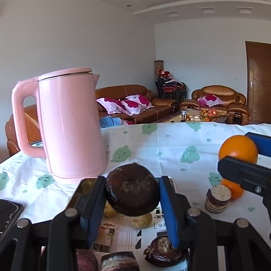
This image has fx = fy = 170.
<question>Is the dark fruit at x=132, y=189 located more distant from the camera compared to pixel x=214, y=100? Return a boolean.</question>
<answer>false</answer>
<question>For this image, is the camera closer to pixel x=171, y=7 or not, when compared with pixel x=148, y=86? Return a boolean.</question>
<answer>true</answer>
<question>Taking pixel x=104, y=13 as the closer one, how much farther is pixel x=224, y=28 in cm?</question>
<answer>45</answer>
<question>Which sits in front relative to the camera, pixel x=9, y=133 or pixel x=166, y=76?</question>
<answer>pixel x=9, y=133</answer>
